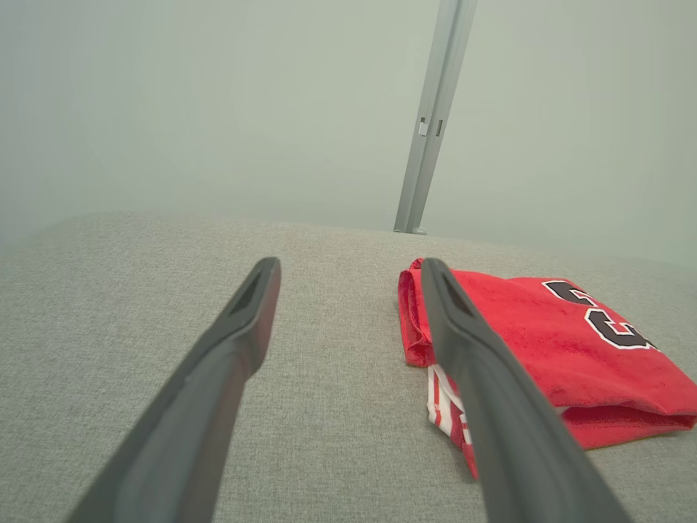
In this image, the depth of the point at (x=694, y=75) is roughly 760 mm.
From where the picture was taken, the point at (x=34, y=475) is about 187 mm away.
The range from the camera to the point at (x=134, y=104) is 694 mm.
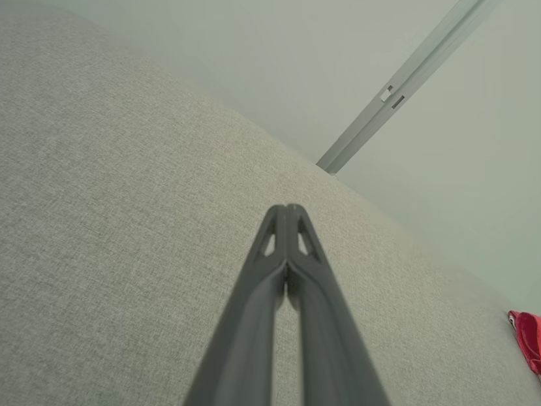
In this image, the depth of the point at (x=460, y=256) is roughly 999 mm.
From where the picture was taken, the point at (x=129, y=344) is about 178 mm away.
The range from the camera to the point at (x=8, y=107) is 232 mm.
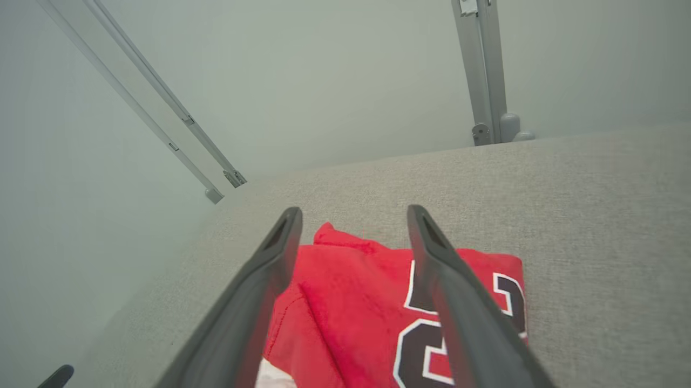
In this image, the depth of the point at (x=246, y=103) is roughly 881 mm.
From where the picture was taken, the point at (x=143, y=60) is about 912 mm away.
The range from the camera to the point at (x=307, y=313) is 216 mm.
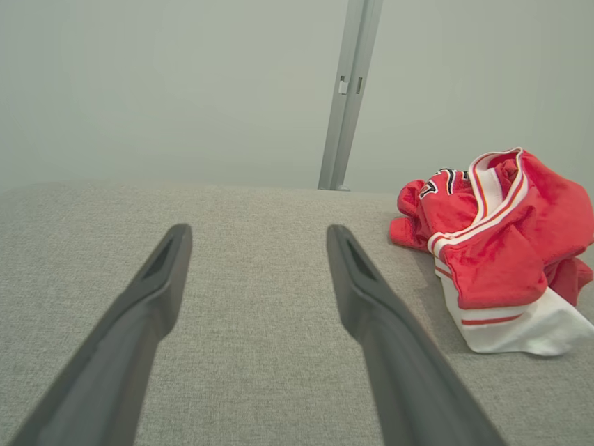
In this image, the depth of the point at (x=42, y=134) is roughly 702 mm.
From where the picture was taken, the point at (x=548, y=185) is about 340 mm away.
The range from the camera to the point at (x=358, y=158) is 875 mm.
